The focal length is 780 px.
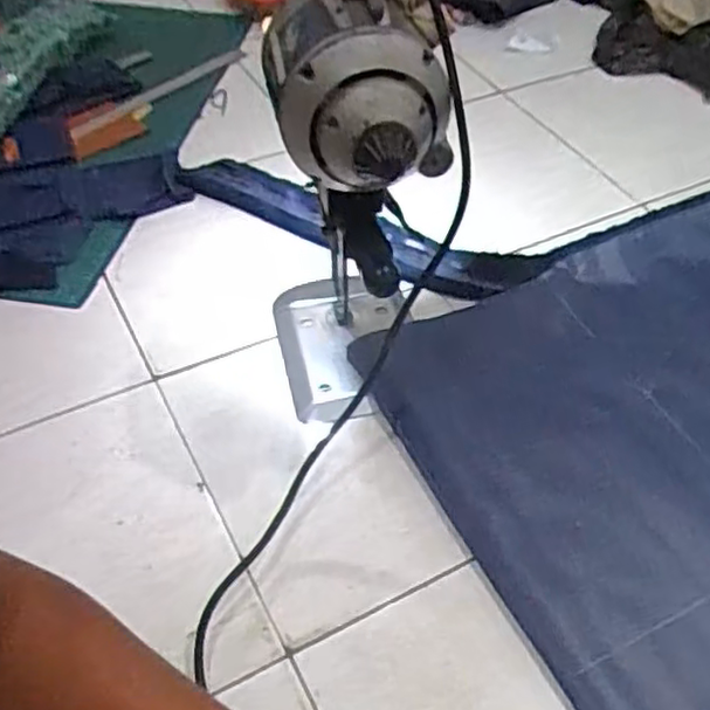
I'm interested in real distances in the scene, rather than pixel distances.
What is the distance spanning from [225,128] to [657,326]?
82.6cm

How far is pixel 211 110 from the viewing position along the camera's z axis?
4.601 feet

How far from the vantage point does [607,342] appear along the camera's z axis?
3.249 feet

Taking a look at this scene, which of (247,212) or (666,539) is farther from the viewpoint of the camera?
(247,212)

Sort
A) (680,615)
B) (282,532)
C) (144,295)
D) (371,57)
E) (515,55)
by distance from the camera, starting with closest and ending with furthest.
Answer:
(371,57)
(680,615)
(282,532)
(144,295)
(515,55)

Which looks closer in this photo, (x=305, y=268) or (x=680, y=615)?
(x=680, y=615)

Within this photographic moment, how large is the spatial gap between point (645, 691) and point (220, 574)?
16.97 inches

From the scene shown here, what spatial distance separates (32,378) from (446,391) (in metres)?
0.516

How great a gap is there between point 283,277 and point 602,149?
71.0 cm

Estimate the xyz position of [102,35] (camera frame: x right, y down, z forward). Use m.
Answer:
(-0.450, -0.572, 1.468)

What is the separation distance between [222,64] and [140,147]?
25.8cm

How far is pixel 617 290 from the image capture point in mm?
1046

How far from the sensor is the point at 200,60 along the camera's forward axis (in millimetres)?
1497

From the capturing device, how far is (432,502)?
2.856 ft

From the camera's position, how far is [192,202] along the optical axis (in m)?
1.233

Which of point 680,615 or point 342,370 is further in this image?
point 342,370

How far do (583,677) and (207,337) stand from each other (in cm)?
62.2

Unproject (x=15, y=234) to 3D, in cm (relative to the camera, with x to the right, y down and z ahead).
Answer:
(-48.4, -17.2, 117.4)

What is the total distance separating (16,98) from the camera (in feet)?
4.399

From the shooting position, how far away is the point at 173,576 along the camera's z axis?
2.664 ft

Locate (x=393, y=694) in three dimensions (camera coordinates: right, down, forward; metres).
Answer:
(0.037, 0.326, 0.741)

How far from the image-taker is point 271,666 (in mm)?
754

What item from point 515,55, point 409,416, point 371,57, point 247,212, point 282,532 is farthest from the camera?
point 515,55
